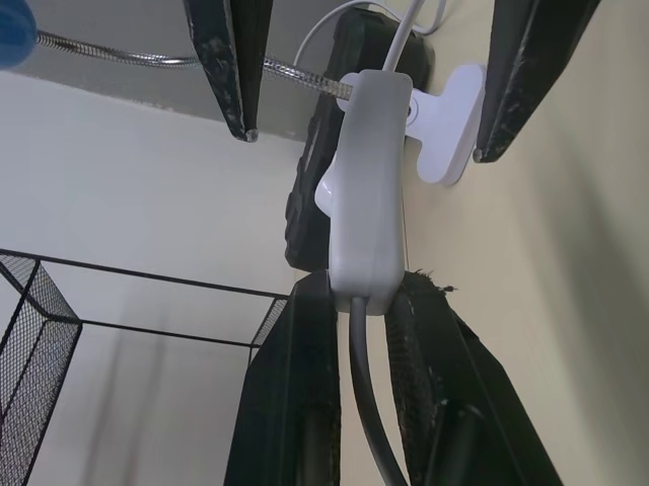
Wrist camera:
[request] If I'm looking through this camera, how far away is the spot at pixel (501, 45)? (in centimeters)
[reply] 7.6 cm, roughly.
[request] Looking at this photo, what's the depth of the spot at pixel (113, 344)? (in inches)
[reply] It's roughly 24.3 in from the lens.
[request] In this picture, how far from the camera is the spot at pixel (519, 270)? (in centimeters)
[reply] That's 19.0 cm.
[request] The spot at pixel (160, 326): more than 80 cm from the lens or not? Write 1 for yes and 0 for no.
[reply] 0
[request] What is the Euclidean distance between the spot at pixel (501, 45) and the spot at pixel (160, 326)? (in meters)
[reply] 0.673 m
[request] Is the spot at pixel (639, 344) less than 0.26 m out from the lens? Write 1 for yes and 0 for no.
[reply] 1
